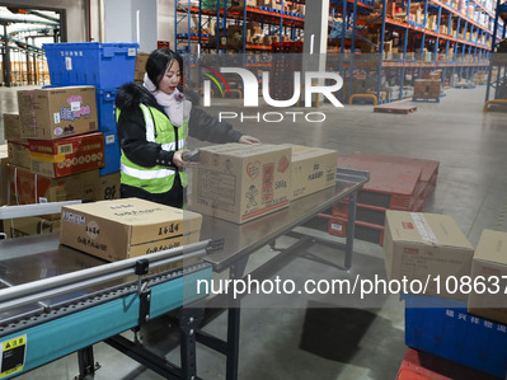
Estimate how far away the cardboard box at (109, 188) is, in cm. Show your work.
Edge pixels: (109, 173), (109, 199)
Physical size ≈ 23.0 cm
Size in pixels = 199 - 173 = 26 px
Focal length ≈ 460 px
Distance from the camera = focal length · physical size / size in pixels = 460 · 23.0 / 26 = 406.9 cm
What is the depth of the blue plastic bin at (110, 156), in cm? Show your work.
Edge pixels: (113, 131), (109, 174)
Physical size ≈ 38.3 cm
Size in pixels = √((113 - 109)² + (174 - 131)²) = 43 px
Distance from the camera = focal length · physical size / size in pixels = 460 · 38.3 / 43 = 409.7 cm
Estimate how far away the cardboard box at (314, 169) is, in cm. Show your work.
Edge pixels: (295, 145), (295, 199)
Physical size ≈ 30.7 cm
Size in pixels = 199 - 145 = 54 px
Distance from the camera = focal length · physical size / size in pixels = 460 · 30.7 / 54 = 261.5 cm
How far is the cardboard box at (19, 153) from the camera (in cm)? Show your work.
Edge pixels: (25, 141), (25, 168)
Physical size ≈ 22.9 cm
Size in pixels = 168 - 141 = 27 px
Distance from the camera = focal length · physical size / size in pixels = 460 · 22.9 / 27 = 390.1 cm
